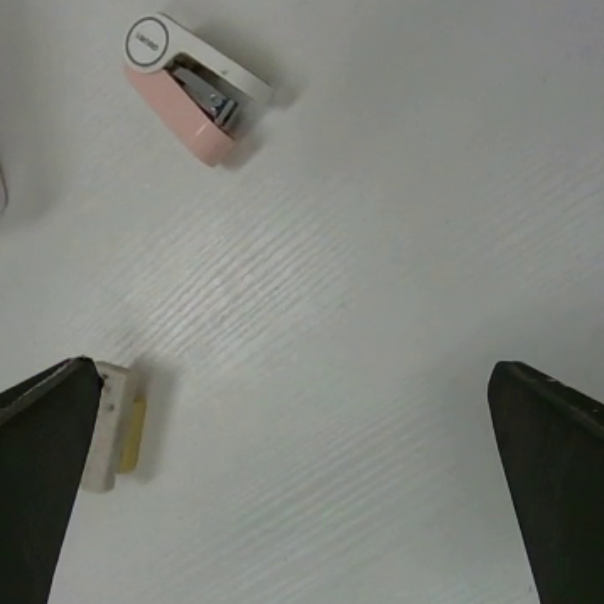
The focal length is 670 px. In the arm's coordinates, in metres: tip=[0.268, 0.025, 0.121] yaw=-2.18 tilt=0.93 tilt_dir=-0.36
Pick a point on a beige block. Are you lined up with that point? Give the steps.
Beige block: at (118, 420)
Going straight down, the gripper lands at: (391, 343)
Offset right in the picture ~ -0.111 m
Offset up in the picture ~ -0.033 m
Picture right, in the arm's axes = (cos(yaw), sin(yaw)) = (cos(-2.18), sin(-2.18)) = (-0.572, -0.820)
Picture up, in the arm's axes = (-sin(yaw), cos(yaw)) = (0.820, -0.572)
Move = offset right * picture right + offset up * picture up = -0.111 * (-0.572, -0.820) + (-0.033) * (0.820, -0.572) = (0.036, 0.110) m
New position = tip + move = (0.268, 0.025) + (0.036, 0.110) = (0.304, 0.135) m
Distance to move = sqrt(0.036**2 + 0.110**2) = 0.116 m
Lined up (within 0.02 m)? 0.116 >= 0.02, so no
